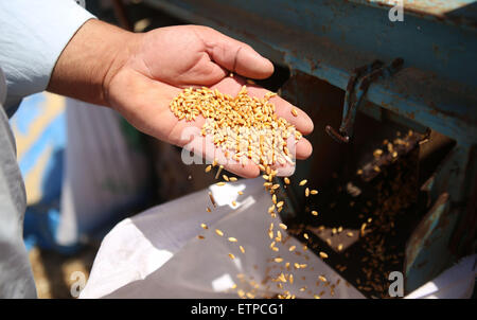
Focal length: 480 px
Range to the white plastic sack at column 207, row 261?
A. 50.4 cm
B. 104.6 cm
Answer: A
